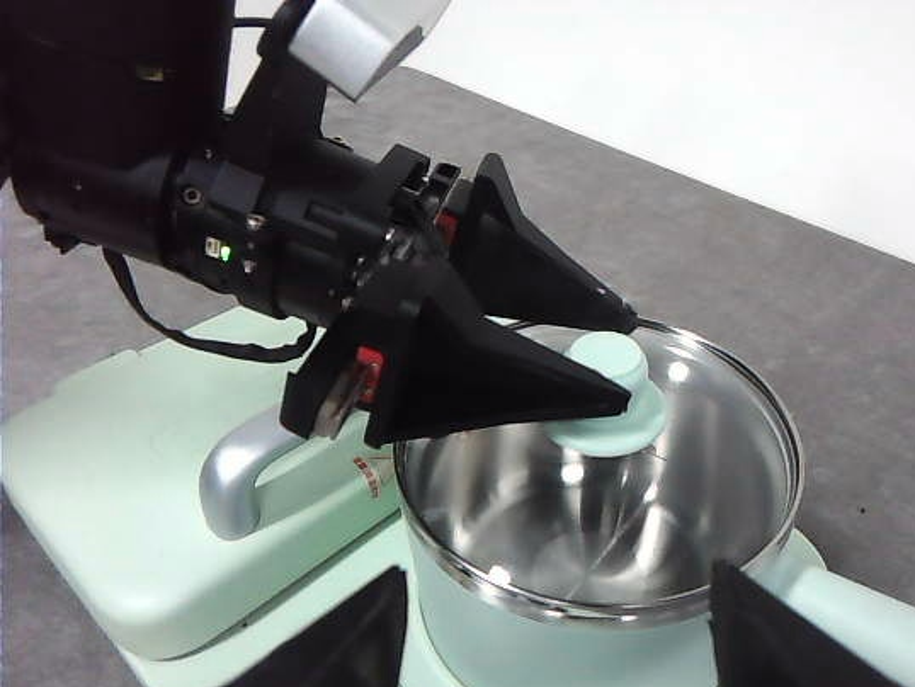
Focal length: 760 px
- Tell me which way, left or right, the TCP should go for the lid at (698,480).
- right
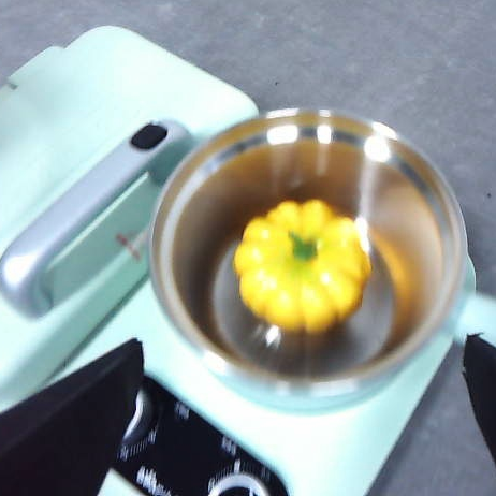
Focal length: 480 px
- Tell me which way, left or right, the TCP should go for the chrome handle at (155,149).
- left
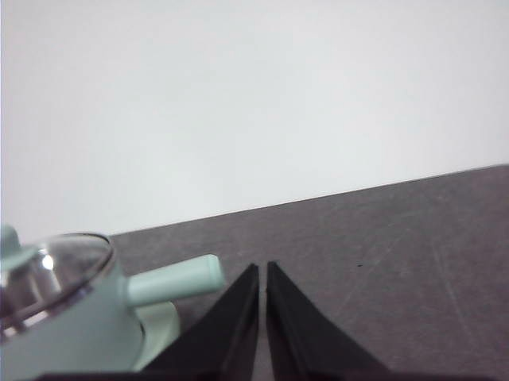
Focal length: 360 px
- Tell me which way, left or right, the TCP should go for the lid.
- left
